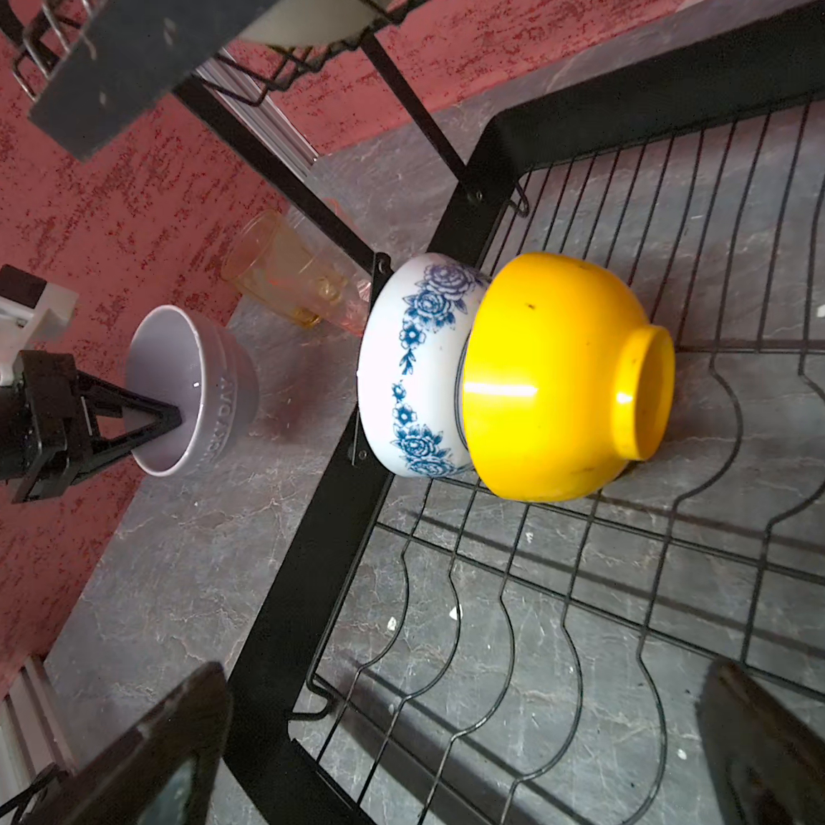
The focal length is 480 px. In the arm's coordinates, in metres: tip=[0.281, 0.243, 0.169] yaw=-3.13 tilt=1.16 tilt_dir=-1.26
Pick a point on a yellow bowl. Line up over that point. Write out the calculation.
Yellow bowl: pixel (568, 371)
Spot straight below the gripper: (664, 732)
Gap right in the image ≈ 0.018 m, ignoring height (the point only appears left of the landing spot because of the viewpoint)
Gap up in the image ≈ 0.100 m
Image right, in the arm's axes = (cos(yaw), sin(yaw)) = (cos(-3.13), sin(-3.13)) = (-1.000, -0.012)
Image up, in the arm's axes = (-sin(yaw), cos(yaw)) = (0.012, -1.000)
Move = gap right × image right + gap up × image up = 0.018 × (-1.000, -0.012) + 0.100 × (0.012, -1.000) = (-0.017, -0.100) m
New position = tip + move = (0.281, 0.243) + (-0.017, -0.100) = (0.264, 0.143) m
Length of the move = √((-0.017)² + (-0.100)²) = 0.101 m
Lined up before the move (within 0.02 m)? 0.101 ≥ 0.02, so no
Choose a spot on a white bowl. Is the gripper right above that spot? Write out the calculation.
White bowl: pixel (425, 309)
Spot straight below the gripper: (664, 732)
Gap right in the image ≈ -0.038 m
Gap up in the image ≈ 0.153 m
Image right, in the arm's axes = (cos(yaw), sin(yaw)) = (cos(-3.13), sin(-3.13)) = (-1.000, -0.012)
Image up, in the arm's axes = (-sin(yaw), cos(yaw)) = (0.012, -1.000)
Move = gap right × image right + gap up × image up = -0.038 × (-1.000, -0.012) + 0.153 × (0.012, -1.000) = (0.040, -0.153) m
New position = tip + move = (0.281, 0.243) + (0.040, -0.153) = (0.321, 0.090) m
Length of the move = √(0.040² + (-0.153)²) = 0.158 m
Lined up (within 0.02 m)? 0.158 ≥ 0.02, so no
